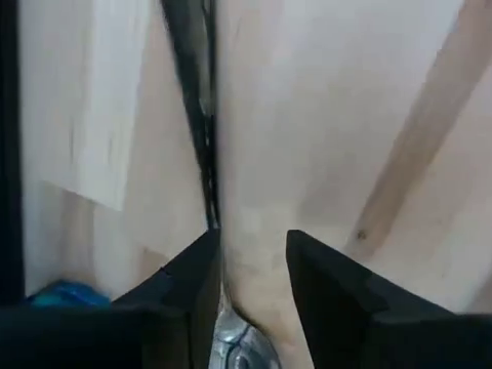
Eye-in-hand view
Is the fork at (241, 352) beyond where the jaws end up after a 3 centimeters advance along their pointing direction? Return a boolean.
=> False
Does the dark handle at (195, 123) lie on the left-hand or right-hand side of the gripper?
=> Left
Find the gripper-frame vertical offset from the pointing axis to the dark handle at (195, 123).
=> Up 3.7 centimeters
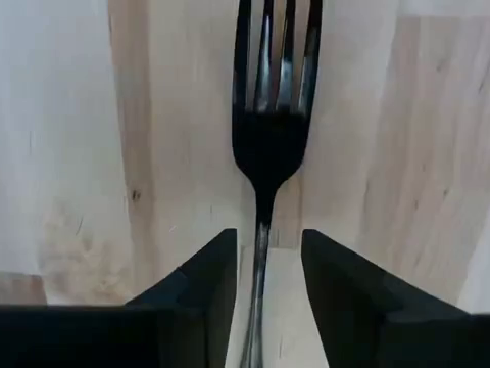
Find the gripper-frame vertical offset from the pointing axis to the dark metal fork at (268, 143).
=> Up 3.2 centimeters
